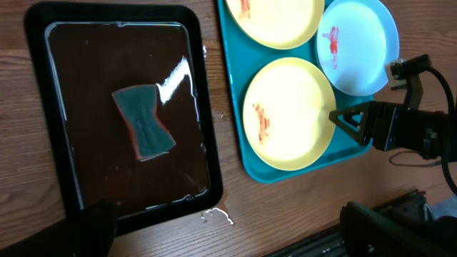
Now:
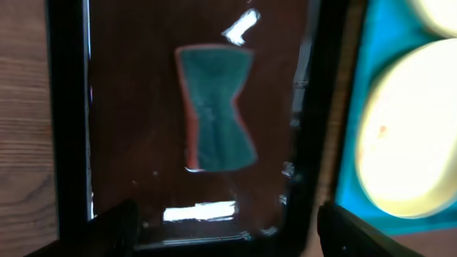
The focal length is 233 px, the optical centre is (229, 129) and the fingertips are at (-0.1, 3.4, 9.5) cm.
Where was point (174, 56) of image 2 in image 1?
[112, 97]
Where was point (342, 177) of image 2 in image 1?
[241, 147]
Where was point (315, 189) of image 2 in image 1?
[218, 156]
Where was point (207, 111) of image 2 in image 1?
[137, 123]
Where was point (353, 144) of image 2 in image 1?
[239, 124]
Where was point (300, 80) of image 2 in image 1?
[193, 93]
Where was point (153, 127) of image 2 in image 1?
[109, 139]
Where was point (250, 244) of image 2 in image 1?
[192, 202]
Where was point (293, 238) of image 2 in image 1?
[217, 192]
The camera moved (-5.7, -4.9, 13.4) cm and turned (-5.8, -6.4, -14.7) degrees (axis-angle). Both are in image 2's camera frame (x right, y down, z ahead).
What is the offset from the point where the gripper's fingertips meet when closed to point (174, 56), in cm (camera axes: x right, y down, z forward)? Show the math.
Match in image 1: (112, 97)
Lens distortion: small, but the parallax is too slight for a reliable depth
Estimated depth ≈ 17.2 cm
Right of the camera = (x - centre x) * depth / focal length = (174 - 229) * 17.2 / 233 = -4.1 cm
Down from the camera = (y - centre y) * depth / focal length = (56 - 129) * 17.2 / 233 = -5.4 cm
From the fingertips = (right, down, depth) - fingertips = (-4.1, -5.4, 17.2) - (-0.1, 3.4, 9.5) = (-4.0, -8.8, 7.7) cm
Between the fingers? no
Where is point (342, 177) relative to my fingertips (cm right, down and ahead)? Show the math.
Match in image 1: (241, 147)
Lens distortion: small
Without the rotation = (241, 147) rotated by (5.8, 6.4, 14.7) degrees = (265, 129)
Disparity in x = 265 - 342 = -77 px
Pixels from centre = 265 - 229 = 36 px
Depth = (focal length * move right - pixels from centre * move ahead) / disparity = (233 * (-5.7) - 36 * 13.4) / (-77) = (-1328.1 - 482.4) / (-77) = -1810.5 / (-77) = 23.5 cm
Right of the camera = (x - centre x) * depth / focal length = (342 - 229) * 23.5 / 233 = 11.4 cm
Down from the camera = (y - centre y) * depth / focal length = (177 - 129) * 23.5 / 233 = 4.8 cm
From the fingertips = (right, down, depth) - fingertips = (11.4, 4.8, 23.5) - (-0.1, 3.4, 9.5) = (11.5, 1.4, 14.0) cm
Between the fingers? no
